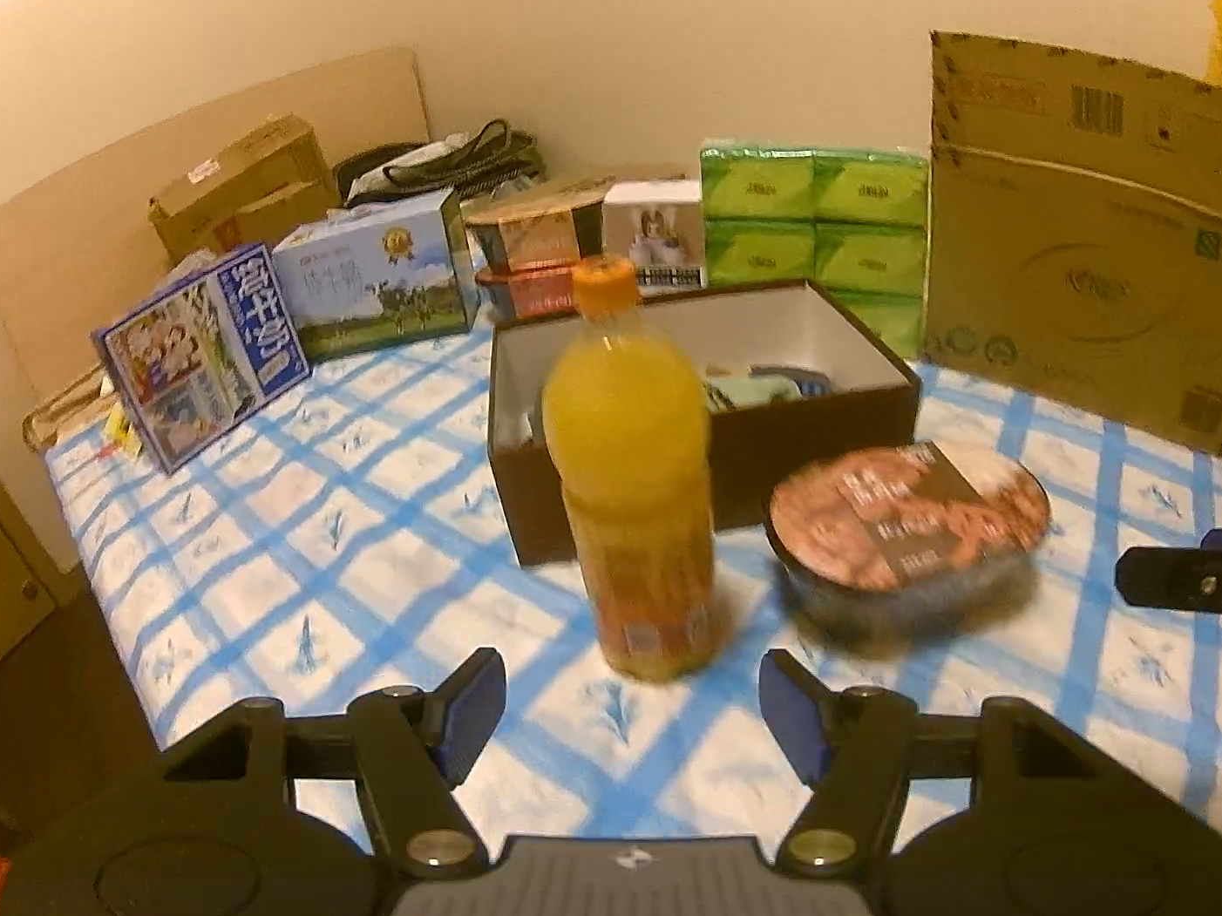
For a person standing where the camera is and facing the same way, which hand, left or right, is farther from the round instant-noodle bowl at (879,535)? Left
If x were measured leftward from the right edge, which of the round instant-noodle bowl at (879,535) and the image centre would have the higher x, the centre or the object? The centre
